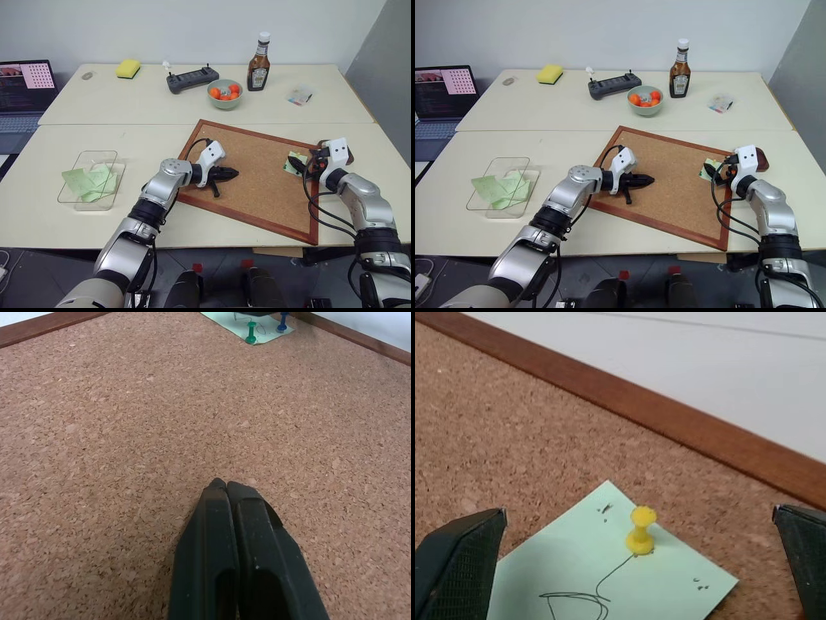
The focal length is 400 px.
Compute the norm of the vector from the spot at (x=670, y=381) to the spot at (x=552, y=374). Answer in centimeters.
around 5.4 centimeters

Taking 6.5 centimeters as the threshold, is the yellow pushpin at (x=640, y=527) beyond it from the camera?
yep

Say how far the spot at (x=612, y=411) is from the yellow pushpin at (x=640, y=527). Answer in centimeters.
around 6.2 centimeters

